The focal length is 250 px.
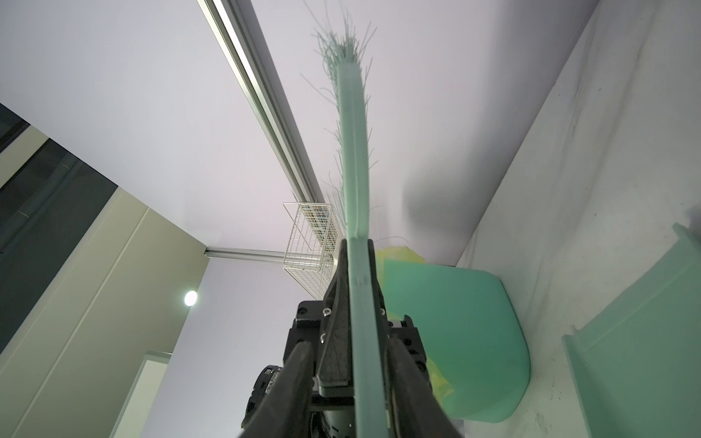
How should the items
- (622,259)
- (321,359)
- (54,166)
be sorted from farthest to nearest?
(54,166) → (622,259) → (321,359)

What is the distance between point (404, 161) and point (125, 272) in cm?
191.8

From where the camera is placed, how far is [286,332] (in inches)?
32.16

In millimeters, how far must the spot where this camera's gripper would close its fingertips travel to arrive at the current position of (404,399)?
33

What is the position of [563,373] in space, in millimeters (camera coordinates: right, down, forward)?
(226, 157, 255)

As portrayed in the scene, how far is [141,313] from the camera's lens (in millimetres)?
1627

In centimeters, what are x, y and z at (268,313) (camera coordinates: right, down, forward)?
(-27.0, 33.0, 85.5)

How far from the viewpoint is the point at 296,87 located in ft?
1.214

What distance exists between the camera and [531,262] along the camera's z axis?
0.323m

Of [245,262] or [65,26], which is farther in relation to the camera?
[245,262]

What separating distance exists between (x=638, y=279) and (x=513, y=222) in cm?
20.1

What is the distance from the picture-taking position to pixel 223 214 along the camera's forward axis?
73.4 centimetres

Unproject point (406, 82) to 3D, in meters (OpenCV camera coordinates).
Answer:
(0.084, -0.167, 0.339)

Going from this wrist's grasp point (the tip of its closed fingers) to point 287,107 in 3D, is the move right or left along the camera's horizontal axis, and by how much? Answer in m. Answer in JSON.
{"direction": "left", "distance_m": 0.095}

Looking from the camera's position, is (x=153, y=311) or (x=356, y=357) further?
(x=153, y=311)

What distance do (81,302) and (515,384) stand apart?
6.621ft

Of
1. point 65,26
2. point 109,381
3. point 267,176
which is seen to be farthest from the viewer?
point 109,381

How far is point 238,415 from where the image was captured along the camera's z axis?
72.7 centimetres

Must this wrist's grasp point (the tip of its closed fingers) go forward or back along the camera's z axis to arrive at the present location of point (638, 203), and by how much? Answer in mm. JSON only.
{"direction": "forward", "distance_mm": 87}

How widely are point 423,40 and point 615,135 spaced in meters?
0.208

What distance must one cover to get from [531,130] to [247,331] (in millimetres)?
910

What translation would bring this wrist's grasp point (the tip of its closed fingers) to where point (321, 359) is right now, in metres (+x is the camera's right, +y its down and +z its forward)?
(-0.013, 0.029, 0.048)

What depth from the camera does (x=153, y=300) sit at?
5.561 ft

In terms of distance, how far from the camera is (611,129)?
0.205m

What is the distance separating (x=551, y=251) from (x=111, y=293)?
2.099 meters

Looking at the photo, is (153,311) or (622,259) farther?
(153,311)

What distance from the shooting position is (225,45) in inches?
11.99
